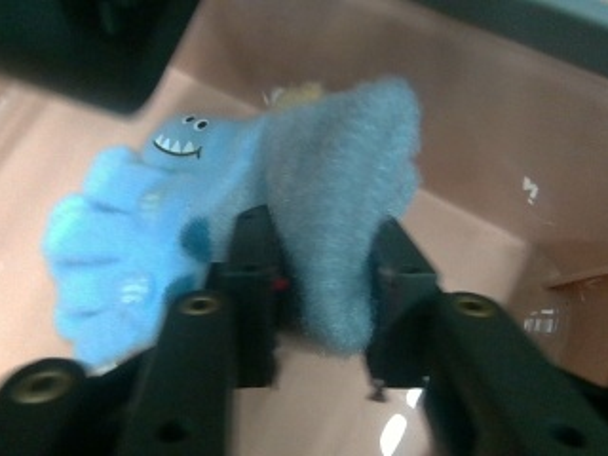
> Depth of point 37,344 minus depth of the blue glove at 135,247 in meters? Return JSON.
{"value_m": 0.028}
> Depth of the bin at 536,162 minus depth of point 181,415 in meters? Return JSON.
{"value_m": 0.072}
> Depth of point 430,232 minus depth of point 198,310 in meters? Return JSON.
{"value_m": 0.084}
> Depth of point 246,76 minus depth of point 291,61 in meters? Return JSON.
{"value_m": 0.029}
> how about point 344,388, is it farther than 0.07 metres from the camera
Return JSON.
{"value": true}
